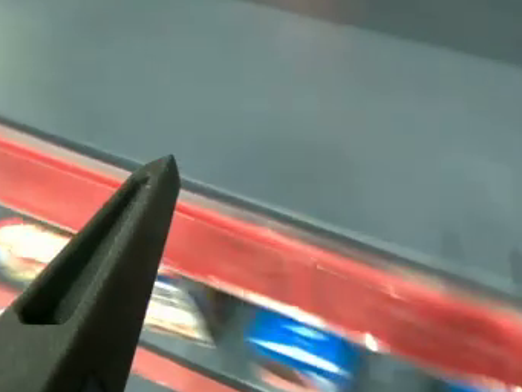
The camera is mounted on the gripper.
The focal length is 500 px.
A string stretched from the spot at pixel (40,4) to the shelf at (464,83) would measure 23.7 cm.
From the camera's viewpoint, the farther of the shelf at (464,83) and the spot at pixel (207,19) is the spot at pixel (207,19).
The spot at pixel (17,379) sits 7.2 cm from the camera.
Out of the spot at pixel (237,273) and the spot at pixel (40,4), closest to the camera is the spot at pixel (237,273).
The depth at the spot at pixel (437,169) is 20.4 cm.
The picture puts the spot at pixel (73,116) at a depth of 24.5 cm.
